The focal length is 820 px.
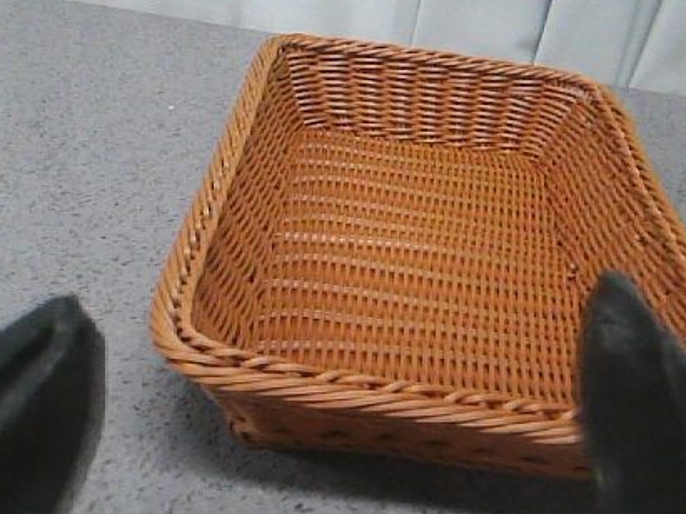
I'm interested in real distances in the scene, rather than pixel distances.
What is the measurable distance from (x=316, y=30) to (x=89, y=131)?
0.278 metres

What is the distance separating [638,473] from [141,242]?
385 millimetres

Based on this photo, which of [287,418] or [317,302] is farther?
[317,302]

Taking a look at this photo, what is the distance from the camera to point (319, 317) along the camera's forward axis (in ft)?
1.330

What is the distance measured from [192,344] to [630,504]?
8.51 inches

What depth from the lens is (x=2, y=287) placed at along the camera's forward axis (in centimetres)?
40.8

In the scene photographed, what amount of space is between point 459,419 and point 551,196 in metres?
0.276

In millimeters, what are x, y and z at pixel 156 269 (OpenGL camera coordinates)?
(-98, -6, -434)

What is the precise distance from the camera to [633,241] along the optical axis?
0.430 m

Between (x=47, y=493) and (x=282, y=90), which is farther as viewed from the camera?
(x=282, y=90)

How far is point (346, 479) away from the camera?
344mm

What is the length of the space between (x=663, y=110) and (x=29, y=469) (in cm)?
72.3

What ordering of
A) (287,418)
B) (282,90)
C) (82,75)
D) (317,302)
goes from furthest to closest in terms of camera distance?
(82,75), (282,90), (317,302), (287,418)

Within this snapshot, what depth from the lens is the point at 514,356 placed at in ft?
1.323

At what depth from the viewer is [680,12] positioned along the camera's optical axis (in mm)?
716

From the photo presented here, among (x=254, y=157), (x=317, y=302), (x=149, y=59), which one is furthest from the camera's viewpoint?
(x=149, y=59)

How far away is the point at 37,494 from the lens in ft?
0.301

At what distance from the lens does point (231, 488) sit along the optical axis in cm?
33.3

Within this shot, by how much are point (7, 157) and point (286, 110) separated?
0.174 m

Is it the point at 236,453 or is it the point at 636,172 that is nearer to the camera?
the point at 236,453

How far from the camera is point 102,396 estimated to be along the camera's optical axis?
110 millimetres

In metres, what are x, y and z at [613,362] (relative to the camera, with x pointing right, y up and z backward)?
(0.033, -0.013, -0.101)

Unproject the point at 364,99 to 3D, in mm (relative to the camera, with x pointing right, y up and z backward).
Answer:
(15, 110, -566)
